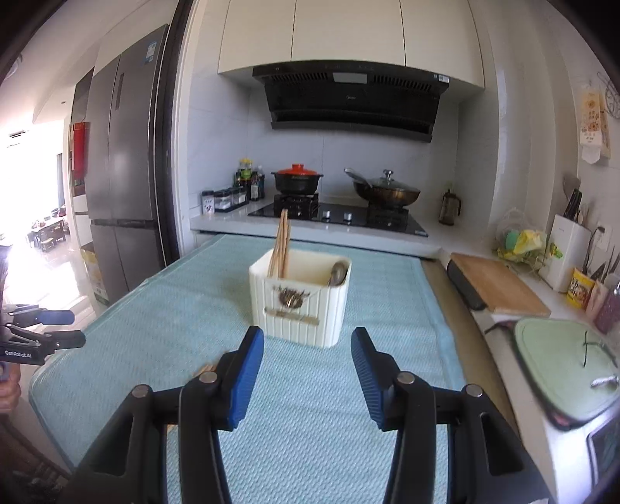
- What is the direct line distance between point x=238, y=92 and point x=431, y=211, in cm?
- About 132.0cm
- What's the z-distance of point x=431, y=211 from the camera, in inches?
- About 48.2in
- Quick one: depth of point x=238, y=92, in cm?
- About 104.6cm
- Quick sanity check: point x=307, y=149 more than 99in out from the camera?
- No
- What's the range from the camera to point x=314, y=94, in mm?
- About 967mm
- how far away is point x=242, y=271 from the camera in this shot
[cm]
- About 65.3cm
